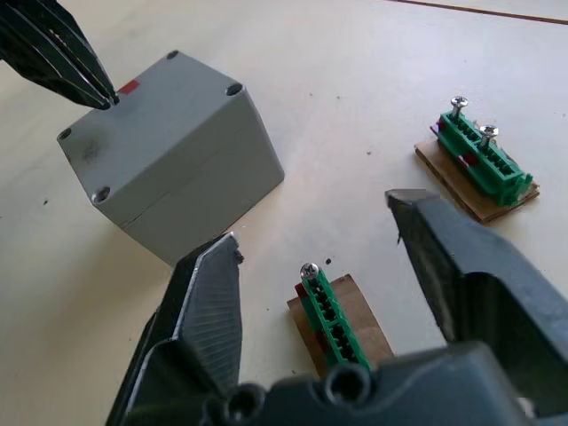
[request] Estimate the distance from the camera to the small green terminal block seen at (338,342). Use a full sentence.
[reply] The distance from the camera to the small green terminal block seen at (338,342) comes out to 4.3 inches.
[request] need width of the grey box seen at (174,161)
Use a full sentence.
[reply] A gripper closing on the grey box seen at (174,161) needs an opening of about 2.8 inches.
